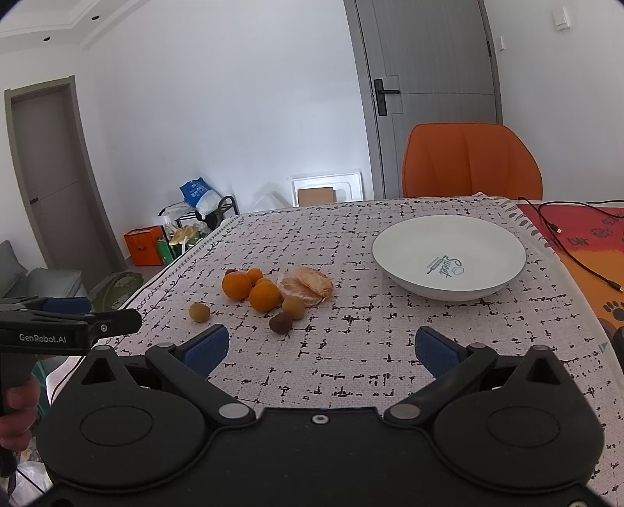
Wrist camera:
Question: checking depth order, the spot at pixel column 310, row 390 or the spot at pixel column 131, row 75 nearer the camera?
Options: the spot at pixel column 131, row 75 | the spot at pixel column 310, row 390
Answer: the spot at pixel column 310, row 390

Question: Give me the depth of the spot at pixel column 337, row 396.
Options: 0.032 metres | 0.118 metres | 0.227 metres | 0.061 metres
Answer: 0.227 metres

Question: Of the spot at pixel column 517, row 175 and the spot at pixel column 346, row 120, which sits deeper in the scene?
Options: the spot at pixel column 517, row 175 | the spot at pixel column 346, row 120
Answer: the spot at pixel column 346, row 120

